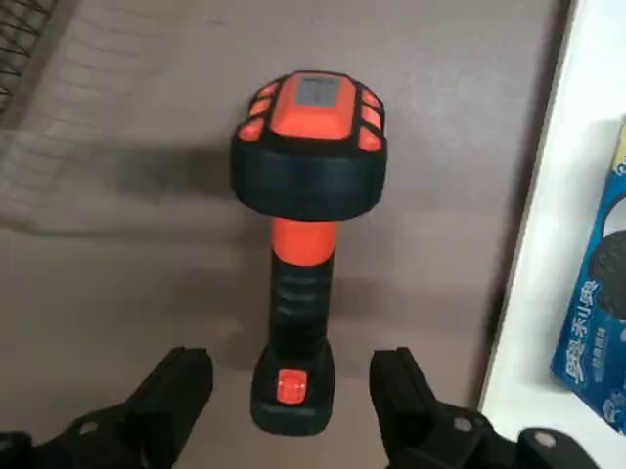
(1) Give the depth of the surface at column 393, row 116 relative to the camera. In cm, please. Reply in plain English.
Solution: I'd estimate 23cm.
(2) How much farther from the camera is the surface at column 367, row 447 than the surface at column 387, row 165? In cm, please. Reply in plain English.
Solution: The surface at column 367, row 447 sits 6cm further back.
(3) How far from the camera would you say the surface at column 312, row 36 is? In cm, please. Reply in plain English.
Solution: Its depth is about 22cm.
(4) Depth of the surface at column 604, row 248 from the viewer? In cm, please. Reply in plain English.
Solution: Roughly 23cm.
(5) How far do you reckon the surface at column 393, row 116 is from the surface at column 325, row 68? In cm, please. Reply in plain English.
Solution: The distance is about 5cm.
